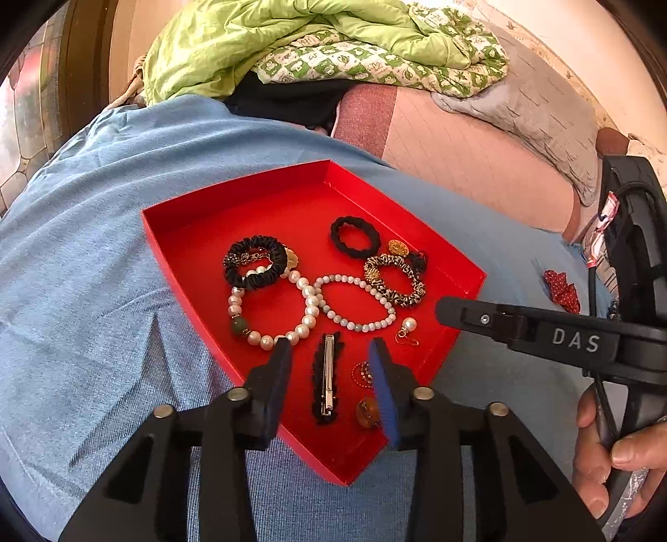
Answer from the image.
larger camera distance pixel (311, 275) or the black hair clip - Pixel (311, 275).
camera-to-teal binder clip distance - Teal binder clip not found.
